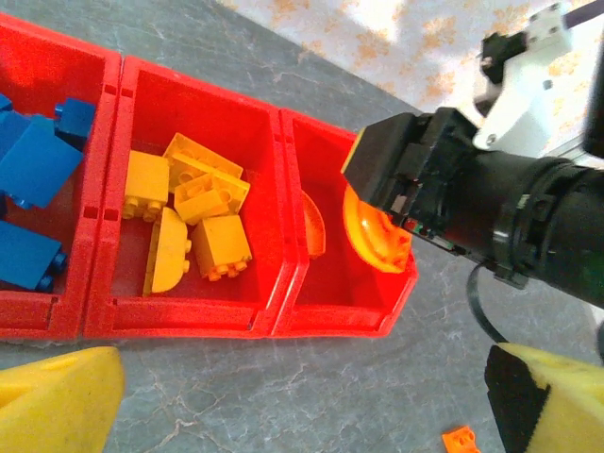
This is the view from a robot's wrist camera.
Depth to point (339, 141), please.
About 13.5 inches from the camera.
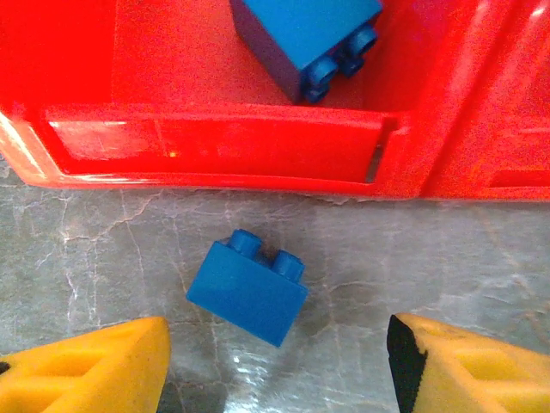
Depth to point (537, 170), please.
About 3.6 inches from the camera.
